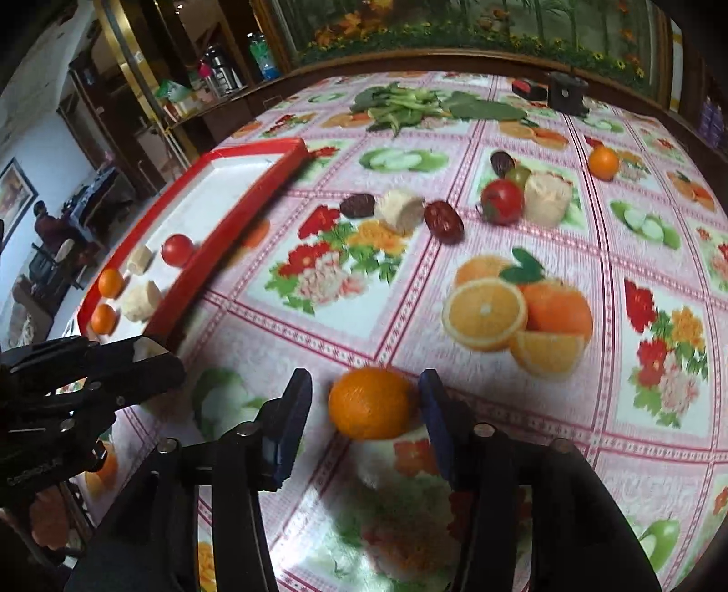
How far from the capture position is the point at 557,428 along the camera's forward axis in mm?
98

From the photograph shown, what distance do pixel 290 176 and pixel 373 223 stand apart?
0.436ft

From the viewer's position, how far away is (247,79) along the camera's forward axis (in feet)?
3.555

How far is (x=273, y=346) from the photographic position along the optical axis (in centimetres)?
15.9

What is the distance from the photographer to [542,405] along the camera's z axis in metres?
0.107

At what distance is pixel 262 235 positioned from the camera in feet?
0.723

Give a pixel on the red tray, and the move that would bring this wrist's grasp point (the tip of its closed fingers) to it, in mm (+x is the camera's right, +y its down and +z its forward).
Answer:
(237,210), offset (-102, -113, 74)

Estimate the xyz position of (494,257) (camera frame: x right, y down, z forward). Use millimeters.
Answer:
(81, -29, 157)

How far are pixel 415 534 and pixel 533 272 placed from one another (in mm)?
154

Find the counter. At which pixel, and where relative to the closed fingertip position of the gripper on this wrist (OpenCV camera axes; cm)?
[523,410], offset (7.4, 1.3, -2.0)

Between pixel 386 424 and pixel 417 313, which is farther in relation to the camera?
pixel 417 313

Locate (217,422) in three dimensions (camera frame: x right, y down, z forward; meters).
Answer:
(-0.085, 0.070, 0.139)

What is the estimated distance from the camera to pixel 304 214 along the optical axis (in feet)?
0.724

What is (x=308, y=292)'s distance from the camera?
174mm

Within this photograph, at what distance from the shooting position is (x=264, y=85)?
1041 millimetres

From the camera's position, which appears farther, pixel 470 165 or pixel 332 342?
pixel 470 165

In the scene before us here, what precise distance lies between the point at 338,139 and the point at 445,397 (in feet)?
1.021

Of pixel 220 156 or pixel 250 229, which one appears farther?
pixel 220 156

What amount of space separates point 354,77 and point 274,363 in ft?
2.040
